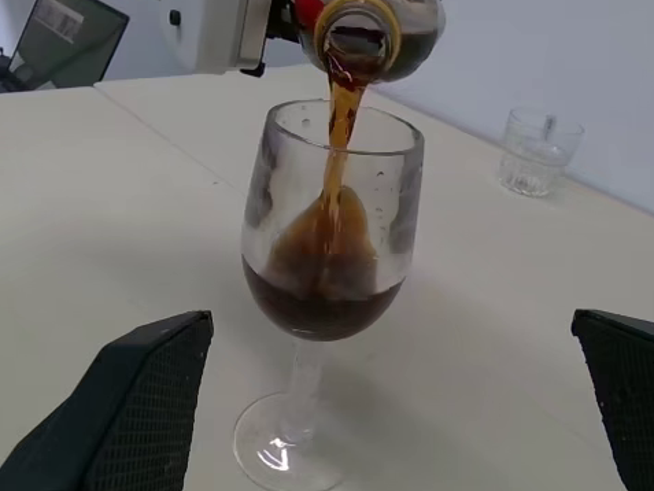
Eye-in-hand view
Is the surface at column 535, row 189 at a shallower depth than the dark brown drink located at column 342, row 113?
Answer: No.
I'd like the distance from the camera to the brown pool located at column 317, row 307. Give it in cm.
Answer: 21.0
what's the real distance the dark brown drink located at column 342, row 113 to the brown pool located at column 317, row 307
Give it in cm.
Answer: 7.7
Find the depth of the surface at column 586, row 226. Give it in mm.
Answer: 571
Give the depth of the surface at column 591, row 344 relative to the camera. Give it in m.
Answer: 0.095
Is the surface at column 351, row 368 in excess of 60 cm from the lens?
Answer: No.
